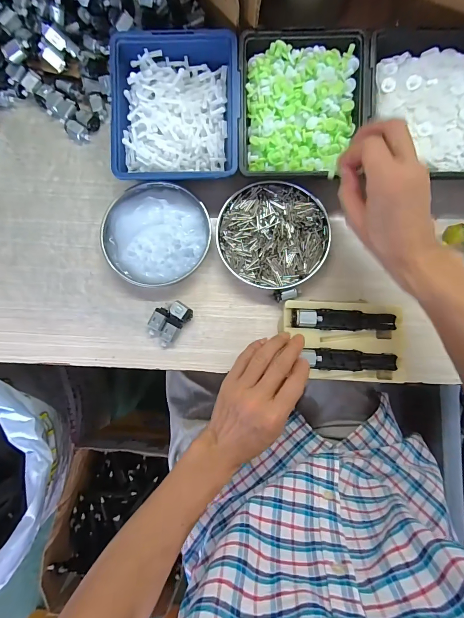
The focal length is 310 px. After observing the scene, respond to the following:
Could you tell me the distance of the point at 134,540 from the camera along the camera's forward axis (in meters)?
0.301

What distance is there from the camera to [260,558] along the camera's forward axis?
29.2cm

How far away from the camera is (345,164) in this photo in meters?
0.306

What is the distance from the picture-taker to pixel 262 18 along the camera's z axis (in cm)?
44.2

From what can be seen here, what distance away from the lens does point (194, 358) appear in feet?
1.269

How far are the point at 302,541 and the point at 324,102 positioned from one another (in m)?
0.478

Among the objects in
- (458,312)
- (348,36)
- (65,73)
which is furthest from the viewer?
(65,73)

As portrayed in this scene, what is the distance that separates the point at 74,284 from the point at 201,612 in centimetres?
35.6

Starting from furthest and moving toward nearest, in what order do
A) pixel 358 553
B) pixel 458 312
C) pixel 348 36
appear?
pixel 348 36
pixel 358 553
pixel 458 312

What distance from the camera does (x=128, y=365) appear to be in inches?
15.22

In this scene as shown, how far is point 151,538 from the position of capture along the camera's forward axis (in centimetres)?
30.1

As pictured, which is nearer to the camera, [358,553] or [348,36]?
[358,553]

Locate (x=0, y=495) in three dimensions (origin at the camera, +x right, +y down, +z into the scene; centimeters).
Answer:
(-30.7, 24.8, 41.6)

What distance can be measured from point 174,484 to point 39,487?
181 millimetres

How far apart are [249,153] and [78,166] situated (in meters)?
0.233

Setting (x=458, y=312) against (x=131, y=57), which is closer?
(x=458, y=312)

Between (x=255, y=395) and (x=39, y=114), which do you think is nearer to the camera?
(x=255, y=395)

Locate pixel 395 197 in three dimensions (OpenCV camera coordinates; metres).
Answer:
(0.141, -0.096, 0.270)

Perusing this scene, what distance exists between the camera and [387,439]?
44.0 centimetres

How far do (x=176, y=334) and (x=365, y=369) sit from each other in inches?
8.78

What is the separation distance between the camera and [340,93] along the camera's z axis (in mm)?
362

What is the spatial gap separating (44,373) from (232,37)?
0.556 m

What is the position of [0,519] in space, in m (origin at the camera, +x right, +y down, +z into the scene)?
(-0.303, 0.276, 0.410)
